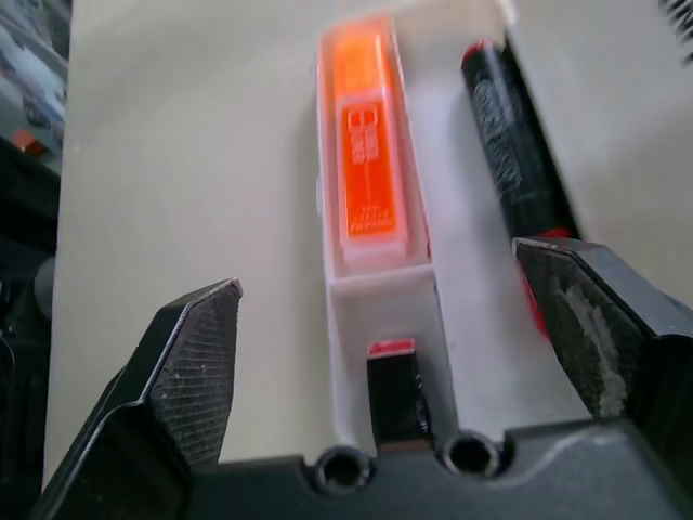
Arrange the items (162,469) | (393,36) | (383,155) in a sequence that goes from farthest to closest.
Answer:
(393,36), (383,155), (162,469)

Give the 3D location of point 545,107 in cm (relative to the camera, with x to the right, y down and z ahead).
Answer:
(7.3, -5.4, 15.2)

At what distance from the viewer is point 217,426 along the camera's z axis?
0.080 m

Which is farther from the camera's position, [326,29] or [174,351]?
[326,29]

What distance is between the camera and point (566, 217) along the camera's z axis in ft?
0.448

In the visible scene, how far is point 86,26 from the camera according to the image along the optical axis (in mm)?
267

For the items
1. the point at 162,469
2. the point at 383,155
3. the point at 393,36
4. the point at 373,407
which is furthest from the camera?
the point at 393,36

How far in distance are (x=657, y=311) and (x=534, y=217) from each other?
0.262ft

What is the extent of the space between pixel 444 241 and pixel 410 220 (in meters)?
0.014

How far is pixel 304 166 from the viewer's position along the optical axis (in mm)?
180

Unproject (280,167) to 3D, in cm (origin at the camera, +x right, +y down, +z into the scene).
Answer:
(-2.5, -3.9, 18.2)

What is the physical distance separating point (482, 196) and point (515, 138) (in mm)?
23

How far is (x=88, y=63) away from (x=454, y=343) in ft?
0.849

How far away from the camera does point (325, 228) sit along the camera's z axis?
0.160 meters

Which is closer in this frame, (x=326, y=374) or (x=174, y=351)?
(x=174, y=351)

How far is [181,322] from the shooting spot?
73 millimetres

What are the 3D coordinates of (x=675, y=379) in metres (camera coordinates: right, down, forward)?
(0.048, 0.017, 0.061)

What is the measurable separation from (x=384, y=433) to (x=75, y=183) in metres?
0.190

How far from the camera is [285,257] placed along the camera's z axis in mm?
163

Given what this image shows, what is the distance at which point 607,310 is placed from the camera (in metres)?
0.068

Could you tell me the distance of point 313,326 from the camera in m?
0.150
